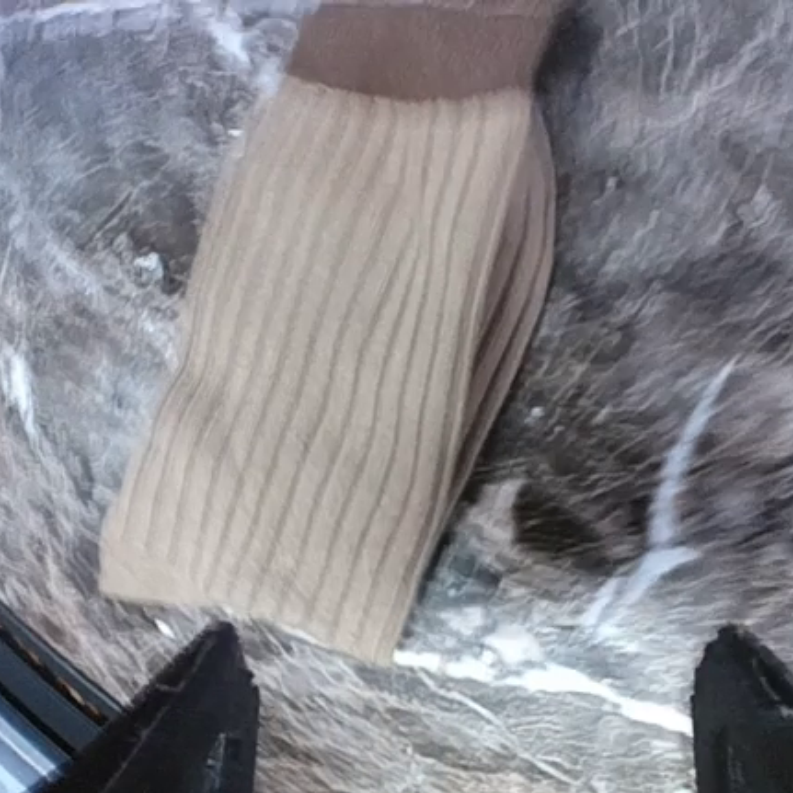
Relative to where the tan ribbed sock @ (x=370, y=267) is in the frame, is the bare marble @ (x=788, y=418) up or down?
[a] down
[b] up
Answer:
[a]
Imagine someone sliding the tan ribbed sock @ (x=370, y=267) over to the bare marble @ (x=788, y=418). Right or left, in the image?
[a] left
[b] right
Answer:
[b]
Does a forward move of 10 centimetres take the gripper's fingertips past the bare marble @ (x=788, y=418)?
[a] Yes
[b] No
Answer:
[a]
